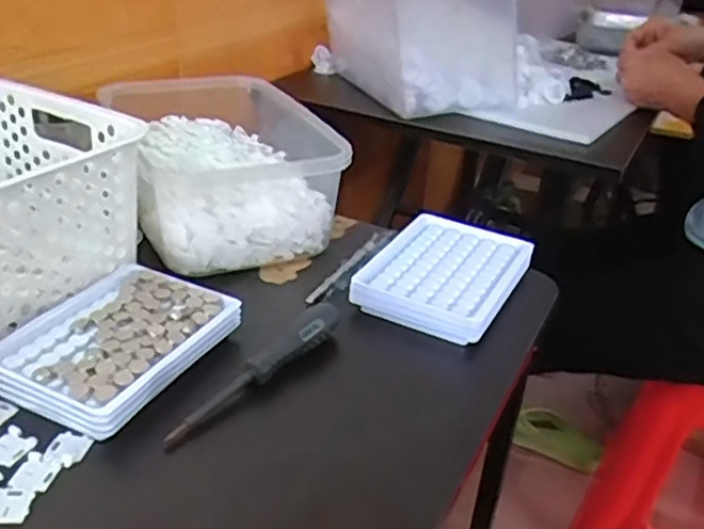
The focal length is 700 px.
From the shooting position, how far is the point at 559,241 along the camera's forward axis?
95.3 cm

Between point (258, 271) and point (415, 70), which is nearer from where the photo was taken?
point (258, 271)

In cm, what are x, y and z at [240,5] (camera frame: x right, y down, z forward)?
(-14.5, -33.6, 91.4)

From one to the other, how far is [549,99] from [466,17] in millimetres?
160

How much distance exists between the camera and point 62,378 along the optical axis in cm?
39.1

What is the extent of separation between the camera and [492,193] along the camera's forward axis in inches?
37.14

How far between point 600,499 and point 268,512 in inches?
38.84

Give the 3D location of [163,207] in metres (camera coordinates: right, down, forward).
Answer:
(-0.136, -0.041, 0.507)

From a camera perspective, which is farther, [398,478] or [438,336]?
[438,336]

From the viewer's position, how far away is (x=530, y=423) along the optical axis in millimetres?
1473

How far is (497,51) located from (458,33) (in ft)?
0.293

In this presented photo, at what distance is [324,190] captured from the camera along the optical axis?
0.578 m

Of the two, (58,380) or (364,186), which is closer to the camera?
(58,380)

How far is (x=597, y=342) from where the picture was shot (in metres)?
0.982

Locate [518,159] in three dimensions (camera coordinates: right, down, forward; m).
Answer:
(0.199, -0.125, 0.839)

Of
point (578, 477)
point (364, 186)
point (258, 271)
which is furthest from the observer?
point (578, 477)

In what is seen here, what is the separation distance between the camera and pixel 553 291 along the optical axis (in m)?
0.556

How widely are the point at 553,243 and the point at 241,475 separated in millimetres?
688

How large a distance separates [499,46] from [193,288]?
0.636m

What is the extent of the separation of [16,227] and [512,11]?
2.047 ft

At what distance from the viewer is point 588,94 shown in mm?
999

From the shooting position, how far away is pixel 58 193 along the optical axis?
434mm

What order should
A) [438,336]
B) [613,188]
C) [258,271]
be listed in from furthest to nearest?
[613,188] > [258,271] > [438,336]
